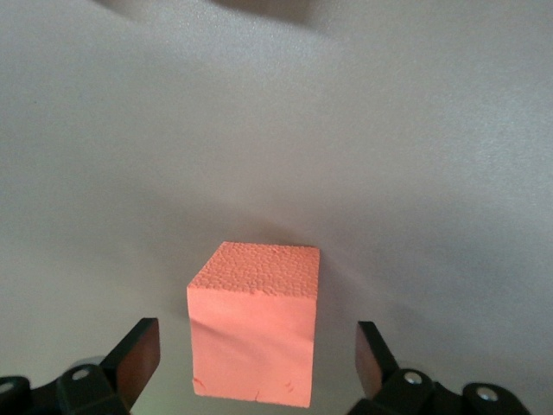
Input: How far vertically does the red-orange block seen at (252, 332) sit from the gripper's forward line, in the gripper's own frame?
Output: up 0.8 cm
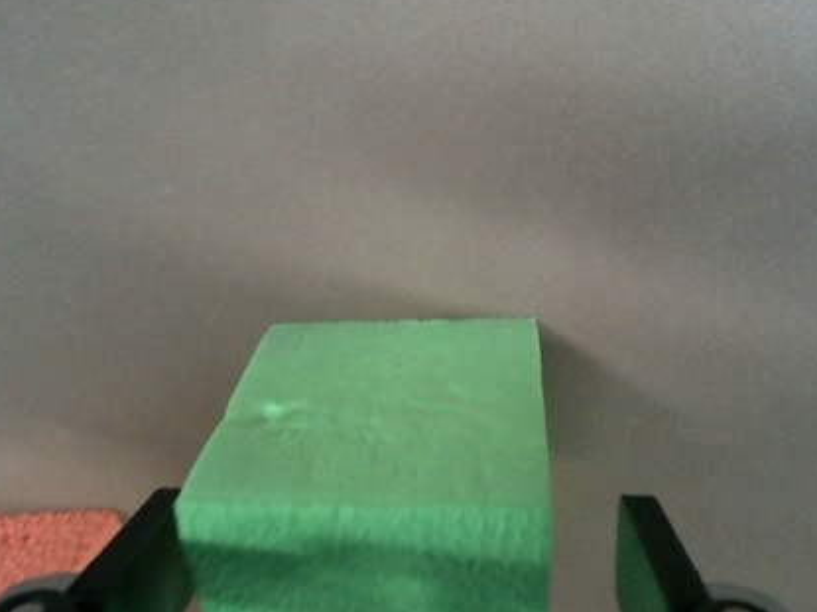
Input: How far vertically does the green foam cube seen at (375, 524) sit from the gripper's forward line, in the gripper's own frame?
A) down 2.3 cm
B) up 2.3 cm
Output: B)
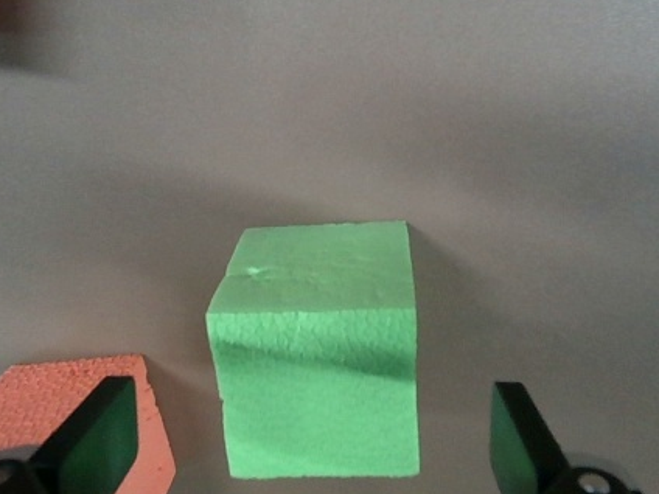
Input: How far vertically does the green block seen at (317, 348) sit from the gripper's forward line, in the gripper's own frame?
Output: up 1.4 cm
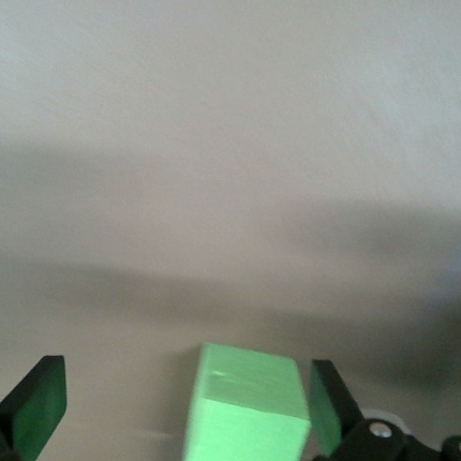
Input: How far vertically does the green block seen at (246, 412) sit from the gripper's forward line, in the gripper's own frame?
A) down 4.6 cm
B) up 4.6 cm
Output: A)
